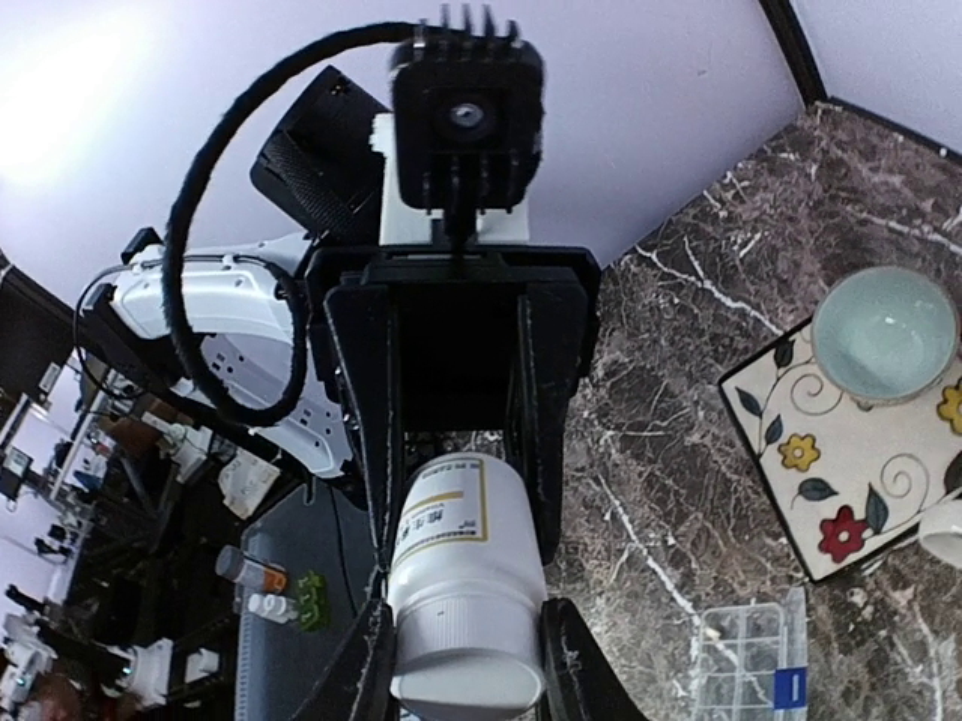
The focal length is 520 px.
- How much should the hand move in the plane normal to the approach direction to point right at the white pill bottle at (x=466, y=586)? Tell me briefly.
- 0.000m to the left and 0.013m up.
- Estimate the straight-line distance from the gripper tips to the white cap at (x=469, y=657). Answer in a sentence.
- It measures 0.017m.
